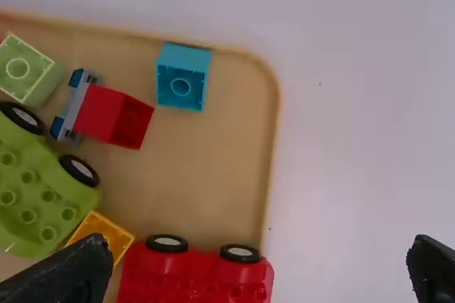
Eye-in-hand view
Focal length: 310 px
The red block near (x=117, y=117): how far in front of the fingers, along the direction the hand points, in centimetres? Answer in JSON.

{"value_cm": 10.9}

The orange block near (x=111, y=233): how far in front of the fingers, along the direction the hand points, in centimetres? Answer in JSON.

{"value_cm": 8.1}

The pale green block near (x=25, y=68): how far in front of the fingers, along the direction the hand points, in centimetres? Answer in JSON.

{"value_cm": 12.3}

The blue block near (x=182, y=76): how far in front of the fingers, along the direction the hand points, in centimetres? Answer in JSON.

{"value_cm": 13.0}

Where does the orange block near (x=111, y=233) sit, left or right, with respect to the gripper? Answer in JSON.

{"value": "left"}

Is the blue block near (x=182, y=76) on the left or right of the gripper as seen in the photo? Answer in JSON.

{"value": "left"}

